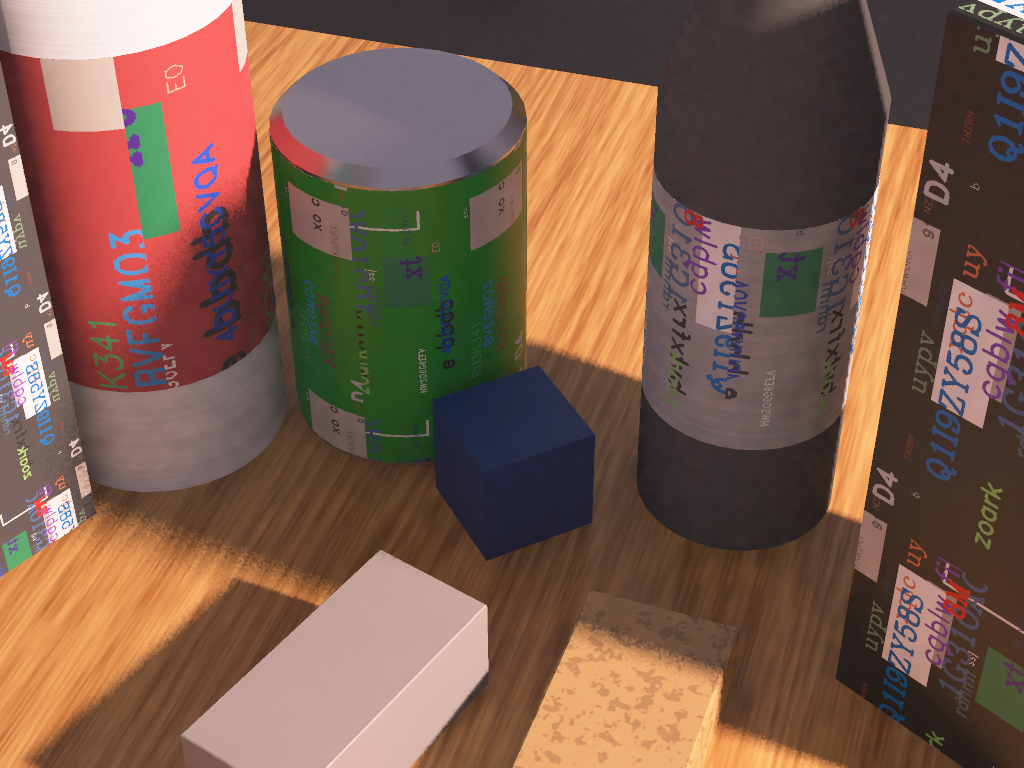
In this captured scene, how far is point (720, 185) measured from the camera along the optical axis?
0.451 m

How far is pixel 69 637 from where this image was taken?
0.503 metres

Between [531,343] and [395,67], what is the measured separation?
0.117m

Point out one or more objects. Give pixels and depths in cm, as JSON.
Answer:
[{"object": "cube", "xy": [513, 461], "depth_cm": 50.6}]

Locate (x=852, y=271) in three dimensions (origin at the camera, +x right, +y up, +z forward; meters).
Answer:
(0.091, 0.030, 0.475)

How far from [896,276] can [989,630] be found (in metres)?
0.222

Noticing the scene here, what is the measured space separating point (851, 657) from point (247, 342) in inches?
7.80

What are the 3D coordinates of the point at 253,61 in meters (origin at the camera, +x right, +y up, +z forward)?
(-0.109, 0.135, 0.751)

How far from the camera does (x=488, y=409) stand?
20.60 inches

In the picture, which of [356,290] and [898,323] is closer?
[898,323]

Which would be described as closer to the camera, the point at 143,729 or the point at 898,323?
the point at 898,323

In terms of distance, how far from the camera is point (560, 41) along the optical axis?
2058 mm

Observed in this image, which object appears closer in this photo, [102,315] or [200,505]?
[102,315]

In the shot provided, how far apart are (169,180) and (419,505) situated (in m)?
0.128

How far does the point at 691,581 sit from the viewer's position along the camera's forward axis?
51.8cm

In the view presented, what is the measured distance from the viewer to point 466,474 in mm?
518

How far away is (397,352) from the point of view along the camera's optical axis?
52.3cm

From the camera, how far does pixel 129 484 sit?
1.795 ft
